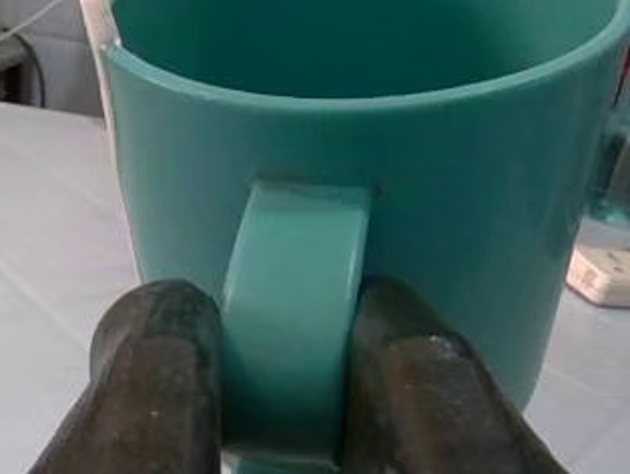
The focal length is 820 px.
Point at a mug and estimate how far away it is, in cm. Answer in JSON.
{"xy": [446, 119], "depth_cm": 9.7}
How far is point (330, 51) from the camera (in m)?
0.168
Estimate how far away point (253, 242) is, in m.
0.095
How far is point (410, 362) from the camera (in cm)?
7.4
